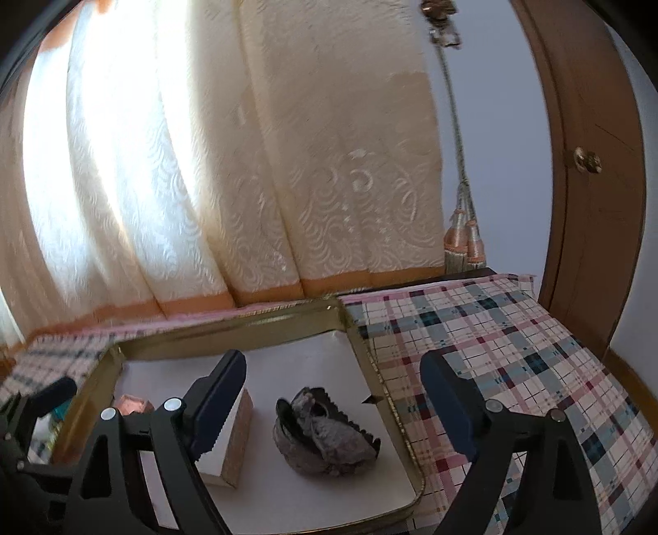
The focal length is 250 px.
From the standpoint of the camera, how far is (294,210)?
291 millimetres

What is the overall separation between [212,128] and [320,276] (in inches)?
9.41

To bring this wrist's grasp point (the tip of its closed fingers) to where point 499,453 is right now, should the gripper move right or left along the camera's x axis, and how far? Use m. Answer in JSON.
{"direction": "right", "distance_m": 0.045}

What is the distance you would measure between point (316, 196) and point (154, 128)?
0.232 metres

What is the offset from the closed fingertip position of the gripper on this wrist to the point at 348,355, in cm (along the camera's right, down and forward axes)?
(1.4, 2.9, 9.5)

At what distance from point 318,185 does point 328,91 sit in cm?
11.2

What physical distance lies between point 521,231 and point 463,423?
483 mm

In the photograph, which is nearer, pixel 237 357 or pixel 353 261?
pixel 237 357

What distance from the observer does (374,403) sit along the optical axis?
0.572ft

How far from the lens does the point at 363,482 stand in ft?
0.387

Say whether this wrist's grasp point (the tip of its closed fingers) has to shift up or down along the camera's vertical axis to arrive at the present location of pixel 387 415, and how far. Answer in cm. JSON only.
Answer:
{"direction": "down", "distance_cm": 5.4}

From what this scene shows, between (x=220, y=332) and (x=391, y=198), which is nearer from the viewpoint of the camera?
(x=220, y=332)

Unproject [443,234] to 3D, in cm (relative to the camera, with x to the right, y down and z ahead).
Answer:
(15.4, -6.8, 32.1)

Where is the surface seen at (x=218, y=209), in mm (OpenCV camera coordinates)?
(-142, -93, 286)

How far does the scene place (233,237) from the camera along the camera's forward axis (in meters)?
0.302

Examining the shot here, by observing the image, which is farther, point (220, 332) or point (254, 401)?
point (220, 332)

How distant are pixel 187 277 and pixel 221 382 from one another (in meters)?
0.289

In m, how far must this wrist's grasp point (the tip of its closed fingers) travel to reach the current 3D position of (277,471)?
0.097

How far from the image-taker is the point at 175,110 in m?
0.224

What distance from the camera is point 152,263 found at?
0.302m

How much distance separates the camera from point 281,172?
0.265 meters

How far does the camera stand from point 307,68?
0.200m

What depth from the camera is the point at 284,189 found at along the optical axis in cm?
27.7

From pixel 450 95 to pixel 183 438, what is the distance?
1.502 ft

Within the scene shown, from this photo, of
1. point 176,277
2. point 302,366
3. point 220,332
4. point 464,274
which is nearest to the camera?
point 302,366

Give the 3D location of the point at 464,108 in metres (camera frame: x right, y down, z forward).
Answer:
(0.206, -0.273, 0.284)

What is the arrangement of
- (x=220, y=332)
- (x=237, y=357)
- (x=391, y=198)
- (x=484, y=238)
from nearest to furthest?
(x=237, y=357), (x=220, y=332), (x=391, y=198), (x=484, y=238)
